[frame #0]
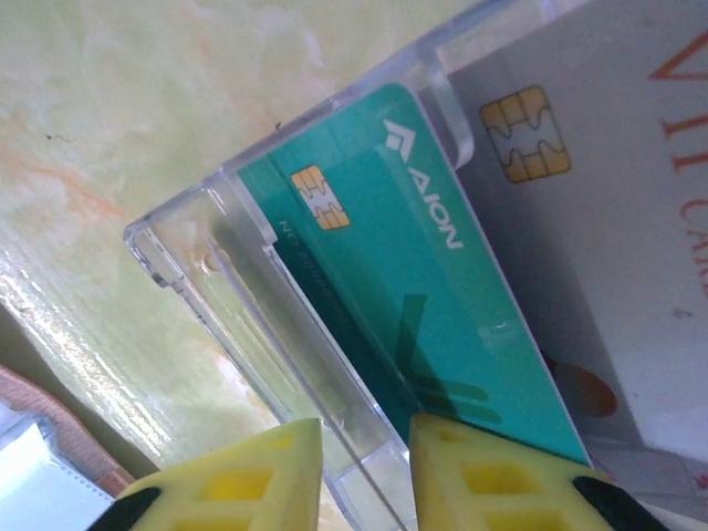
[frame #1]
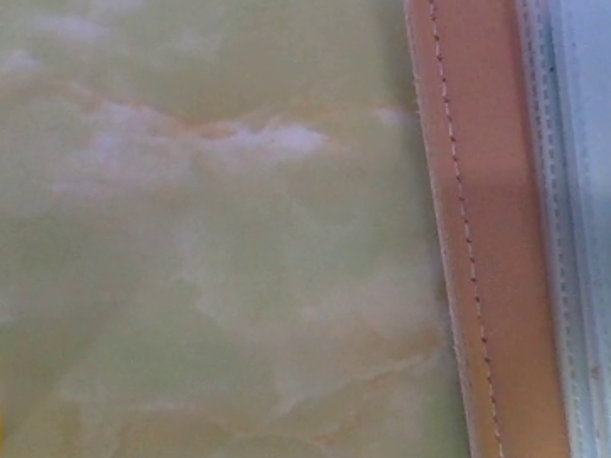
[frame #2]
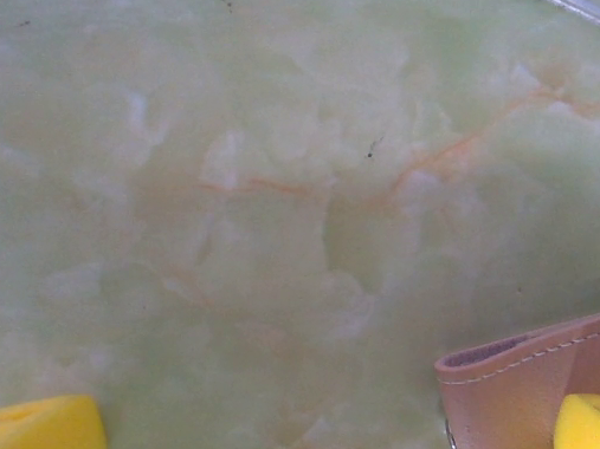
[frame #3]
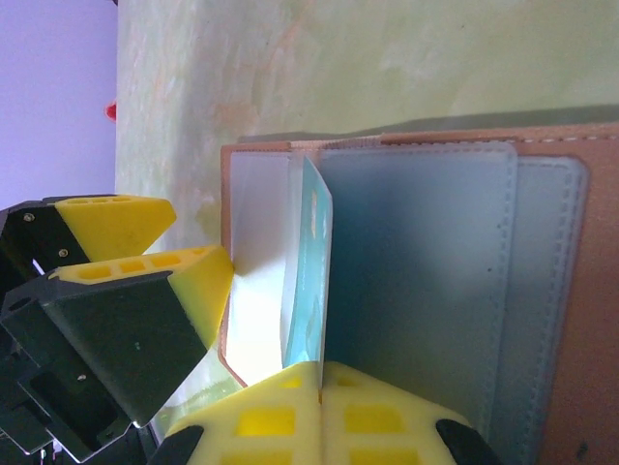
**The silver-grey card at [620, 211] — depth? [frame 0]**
5.1 centimeters

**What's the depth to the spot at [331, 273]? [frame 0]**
7.9 centimeters

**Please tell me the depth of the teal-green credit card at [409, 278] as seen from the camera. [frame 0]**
6.8 centimeters

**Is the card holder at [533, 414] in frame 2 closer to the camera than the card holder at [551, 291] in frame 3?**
No

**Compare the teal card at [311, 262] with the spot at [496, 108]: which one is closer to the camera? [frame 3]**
The spot at [496, 108]

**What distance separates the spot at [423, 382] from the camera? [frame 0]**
8.5 centimeters

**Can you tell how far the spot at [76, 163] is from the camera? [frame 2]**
9.4 centimeters

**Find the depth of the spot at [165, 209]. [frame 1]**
10.0 centimeters

